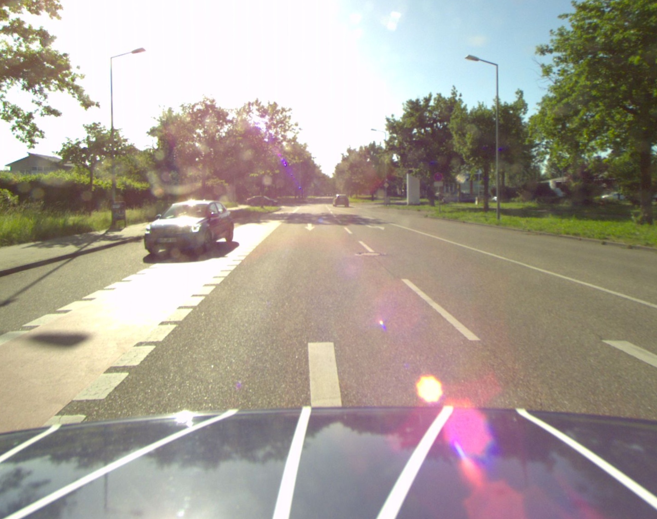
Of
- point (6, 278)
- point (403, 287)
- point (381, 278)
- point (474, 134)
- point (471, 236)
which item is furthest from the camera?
point (474, 134)

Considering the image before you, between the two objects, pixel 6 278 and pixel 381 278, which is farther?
pixel 6 278

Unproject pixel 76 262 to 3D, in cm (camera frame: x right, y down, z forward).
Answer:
(-699, 7, 1131)

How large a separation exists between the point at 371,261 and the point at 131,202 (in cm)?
2800

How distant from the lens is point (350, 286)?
25.1 feet

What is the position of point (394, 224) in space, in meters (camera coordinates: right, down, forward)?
(3.36, -1.88, 22.06)

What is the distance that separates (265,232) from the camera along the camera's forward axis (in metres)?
18.2

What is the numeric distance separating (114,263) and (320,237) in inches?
296

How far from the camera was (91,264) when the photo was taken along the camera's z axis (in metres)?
10.9

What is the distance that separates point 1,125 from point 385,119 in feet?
103

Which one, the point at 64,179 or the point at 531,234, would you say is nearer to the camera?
the point at 531,234

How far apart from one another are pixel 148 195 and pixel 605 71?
3360cm

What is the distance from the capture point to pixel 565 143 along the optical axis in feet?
54.6

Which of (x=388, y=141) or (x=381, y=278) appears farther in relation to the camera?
(x=388, y=141)

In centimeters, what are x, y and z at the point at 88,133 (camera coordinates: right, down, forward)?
(-1317, -684, 2139)

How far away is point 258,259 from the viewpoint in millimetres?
10848

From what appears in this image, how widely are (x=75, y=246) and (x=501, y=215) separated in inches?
887

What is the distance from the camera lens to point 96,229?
17.9 metres

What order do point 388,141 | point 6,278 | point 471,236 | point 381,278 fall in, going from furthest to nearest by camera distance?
1. point 388,141
2. point 471,236
3. point 6,278
4. point 381,278

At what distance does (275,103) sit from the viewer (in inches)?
1538

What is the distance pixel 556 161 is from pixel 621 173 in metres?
43.7

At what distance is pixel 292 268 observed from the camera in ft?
31.2

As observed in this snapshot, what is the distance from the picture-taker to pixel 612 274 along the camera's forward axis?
9.30m
